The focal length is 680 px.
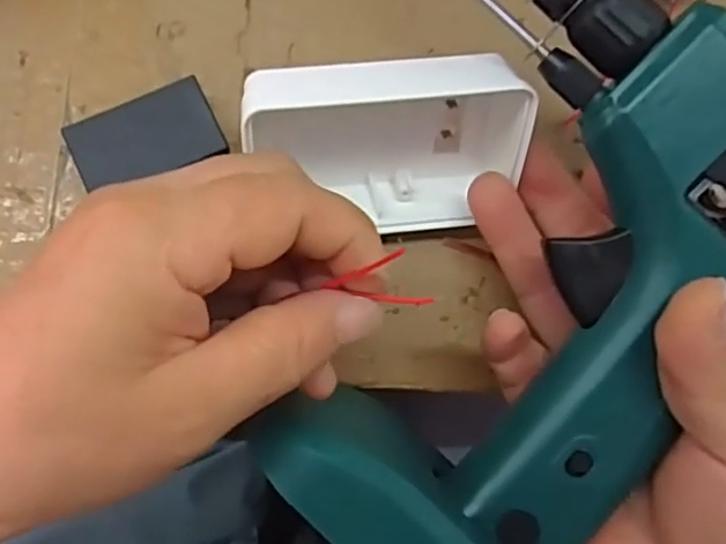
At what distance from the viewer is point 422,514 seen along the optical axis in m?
0.180

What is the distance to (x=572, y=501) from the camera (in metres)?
0.200

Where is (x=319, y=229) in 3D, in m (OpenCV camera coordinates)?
(-0.010, -0.010, 0.159)

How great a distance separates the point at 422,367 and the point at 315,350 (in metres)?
0.087

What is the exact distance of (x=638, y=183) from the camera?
193 mm

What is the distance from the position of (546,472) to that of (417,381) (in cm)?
6.1

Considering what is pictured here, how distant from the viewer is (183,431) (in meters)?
0.150

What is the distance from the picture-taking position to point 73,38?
0.239 m

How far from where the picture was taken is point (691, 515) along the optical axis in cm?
19.4

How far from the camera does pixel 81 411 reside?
0.138 meters

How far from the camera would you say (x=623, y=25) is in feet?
0.623

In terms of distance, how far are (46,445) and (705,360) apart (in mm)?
153

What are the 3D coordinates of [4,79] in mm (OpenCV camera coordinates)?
(-129, -69, 234)

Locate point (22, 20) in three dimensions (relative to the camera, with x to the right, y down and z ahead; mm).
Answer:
(-124, -92, 237)

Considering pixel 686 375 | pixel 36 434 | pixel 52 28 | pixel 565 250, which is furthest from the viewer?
pixel 52 28

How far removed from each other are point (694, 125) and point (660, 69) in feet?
0.057

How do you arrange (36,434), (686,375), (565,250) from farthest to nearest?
1. (565,250)
2. (686,375)
3. (36,434)

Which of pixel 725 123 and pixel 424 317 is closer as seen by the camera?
pixel 725 123

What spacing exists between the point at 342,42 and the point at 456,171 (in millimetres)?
66

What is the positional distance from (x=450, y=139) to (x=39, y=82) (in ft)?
0.487

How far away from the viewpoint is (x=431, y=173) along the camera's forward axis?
0.810 ft

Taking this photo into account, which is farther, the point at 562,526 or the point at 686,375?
the point at 562,526

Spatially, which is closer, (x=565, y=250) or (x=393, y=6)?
(x=565, y=250)
